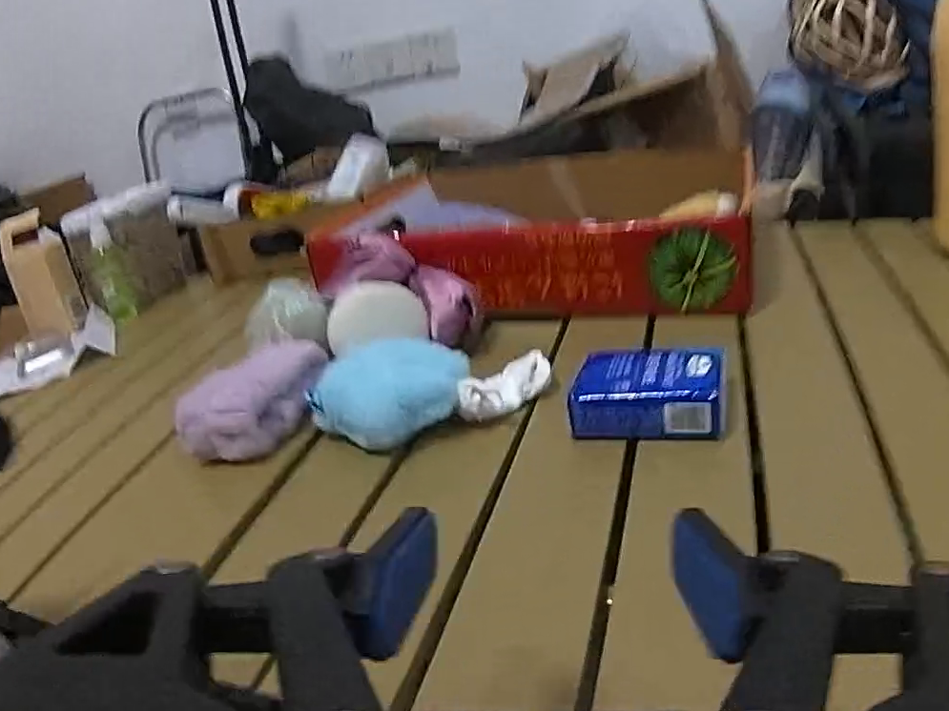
Operator: Where in the image can you see the blue rectangular packet? (Use 'not visible' if it's out of view.)
Robot: (646, 394)
Operator: Is a red shallow cardboard box visible?
Robot: Yes
Operator: Where in the image do you see a pink crumpled cloth, and how far from the camera (in inches)? (Use 'not visible' if it's out of view.)
Robot: (448, 300), 17 inches
Operator: slatted tan wooden table visible?
Robot: Yes
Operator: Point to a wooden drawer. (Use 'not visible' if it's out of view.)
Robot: not visible
